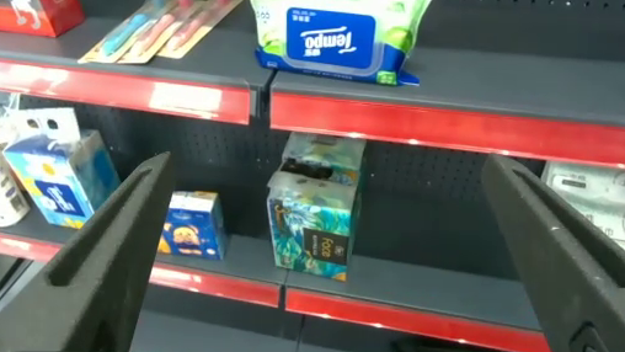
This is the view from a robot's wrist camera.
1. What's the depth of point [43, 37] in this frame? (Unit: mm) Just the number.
535
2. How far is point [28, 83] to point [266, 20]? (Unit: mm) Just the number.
310
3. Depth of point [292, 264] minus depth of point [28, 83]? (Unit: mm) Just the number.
222
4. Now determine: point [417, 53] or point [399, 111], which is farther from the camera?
point [417, 53]
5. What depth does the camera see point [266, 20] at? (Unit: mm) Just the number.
437
